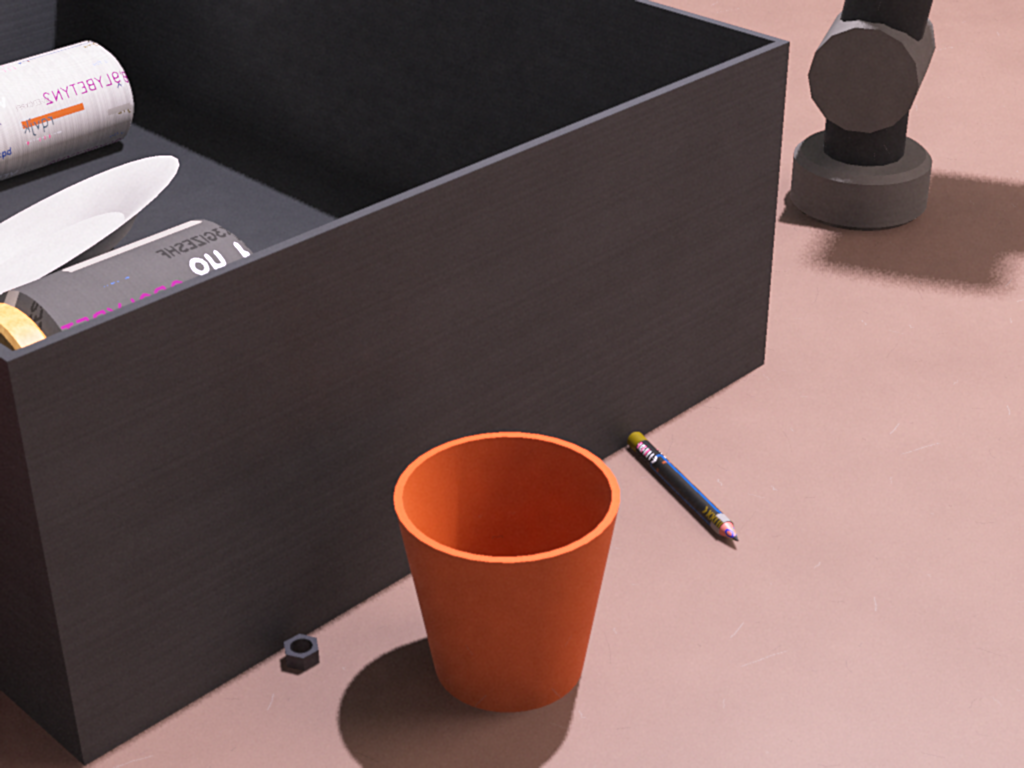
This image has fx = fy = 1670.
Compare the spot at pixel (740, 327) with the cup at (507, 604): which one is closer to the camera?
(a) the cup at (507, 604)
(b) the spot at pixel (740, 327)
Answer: (a) the cup at (507, 604)
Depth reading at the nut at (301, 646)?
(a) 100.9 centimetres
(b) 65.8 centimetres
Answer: (b) 65.8 centimetres
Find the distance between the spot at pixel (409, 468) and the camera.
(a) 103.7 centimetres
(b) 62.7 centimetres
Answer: (b) 62.7 centimetres
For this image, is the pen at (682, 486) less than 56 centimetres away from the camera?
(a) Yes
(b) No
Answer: (b) No
